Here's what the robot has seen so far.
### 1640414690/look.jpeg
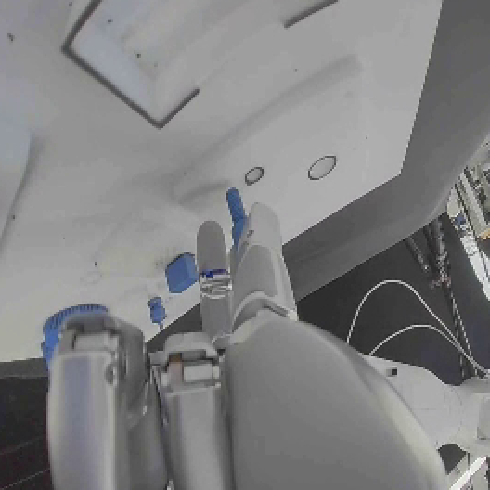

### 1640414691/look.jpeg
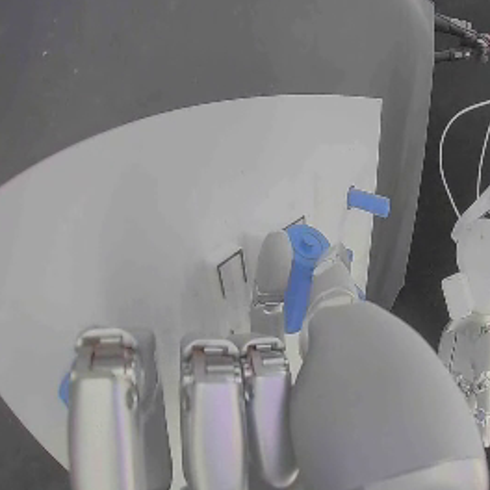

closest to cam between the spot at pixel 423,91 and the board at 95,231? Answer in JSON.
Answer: {"value": "board at 95,231"}
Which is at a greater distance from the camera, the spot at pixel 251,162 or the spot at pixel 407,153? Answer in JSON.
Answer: {"value": "spot at pixel 407,153"}
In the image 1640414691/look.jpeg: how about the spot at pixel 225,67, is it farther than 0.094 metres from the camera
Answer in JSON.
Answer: {"value": true}
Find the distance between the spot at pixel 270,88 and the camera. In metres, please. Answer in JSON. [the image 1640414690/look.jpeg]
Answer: {"value_m": 0.106}
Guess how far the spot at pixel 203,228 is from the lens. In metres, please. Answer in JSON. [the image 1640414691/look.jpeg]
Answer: {"value_m": 0.138}
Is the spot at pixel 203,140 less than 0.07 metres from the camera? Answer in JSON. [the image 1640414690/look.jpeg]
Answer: {"value": false}
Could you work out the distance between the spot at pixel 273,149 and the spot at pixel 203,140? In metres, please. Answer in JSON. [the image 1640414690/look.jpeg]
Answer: {"value_m": 0.041}
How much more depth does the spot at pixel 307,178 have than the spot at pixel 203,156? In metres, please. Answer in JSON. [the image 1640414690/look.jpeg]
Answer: {"value_m": 0.050}
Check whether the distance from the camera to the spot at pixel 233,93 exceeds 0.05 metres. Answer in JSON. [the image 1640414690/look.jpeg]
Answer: {"value": true}
